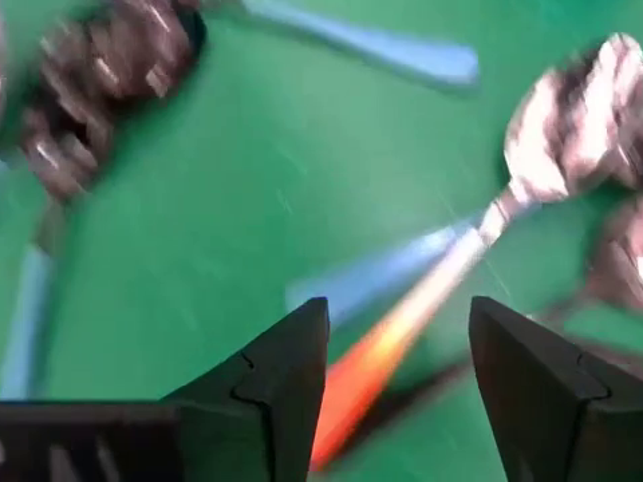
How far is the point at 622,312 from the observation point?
151 mm

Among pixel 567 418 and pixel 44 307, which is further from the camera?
pixel 44 307

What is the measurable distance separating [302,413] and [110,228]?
12.9 cm

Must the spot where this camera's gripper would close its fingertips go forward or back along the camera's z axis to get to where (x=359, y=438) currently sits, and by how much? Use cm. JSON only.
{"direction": "forward", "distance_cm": 4.1}

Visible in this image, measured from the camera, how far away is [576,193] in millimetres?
147

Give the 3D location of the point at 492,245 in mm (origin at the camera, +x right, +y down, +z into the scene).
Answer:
(64, 2, 160)

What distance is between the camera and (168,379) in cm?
16.0

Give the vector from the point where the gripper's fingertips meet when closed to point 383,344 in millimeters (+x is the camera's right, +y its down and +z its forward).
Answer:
(3, 17, 43)

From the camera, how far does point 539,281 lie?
15.6 cm

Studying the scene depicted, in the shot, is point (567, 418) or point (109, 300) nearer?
point (567, 418)

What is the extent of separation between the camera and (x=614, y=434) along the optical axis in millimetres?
52

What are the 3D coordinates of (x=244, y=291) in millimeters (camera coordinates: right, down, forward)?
(-28, 19, 165)

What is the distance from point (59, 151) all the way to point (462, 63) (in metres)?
0.163

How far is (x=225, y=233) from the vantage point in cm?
17.1

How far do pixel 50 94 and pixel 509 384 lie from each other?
185 millimetres

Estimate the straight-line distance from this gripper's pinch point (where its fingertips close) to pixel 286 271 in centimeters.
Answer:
6.6

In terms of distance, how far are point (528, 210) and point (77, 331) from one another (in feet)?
0.575

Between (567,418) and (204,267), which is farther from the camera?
(204,267)

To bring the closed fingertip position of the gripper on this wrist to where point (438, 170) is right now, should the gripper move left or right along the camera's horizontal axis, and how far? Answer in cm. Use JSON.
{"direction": "right", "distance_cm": 2.8}

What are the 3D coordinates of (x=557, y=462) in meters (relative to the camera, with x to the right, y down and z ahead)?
(0.037, 0.034, 0.064)

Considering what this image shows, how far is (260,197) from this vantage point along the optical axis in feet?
0.569

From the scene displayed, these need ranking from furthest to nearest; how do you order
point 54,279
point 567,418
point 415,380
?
point 54,279
point 415,380
point 567,418

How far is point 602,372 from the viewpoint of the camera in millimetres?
64

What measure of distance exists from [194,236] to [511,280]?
0.121 meters

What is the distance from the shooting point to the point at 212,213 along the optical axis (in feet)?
0.569

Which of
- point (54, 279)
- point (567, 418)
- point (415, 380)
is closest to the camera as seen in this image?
point (567, 418)

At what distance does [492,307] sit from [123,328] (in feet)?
0.436
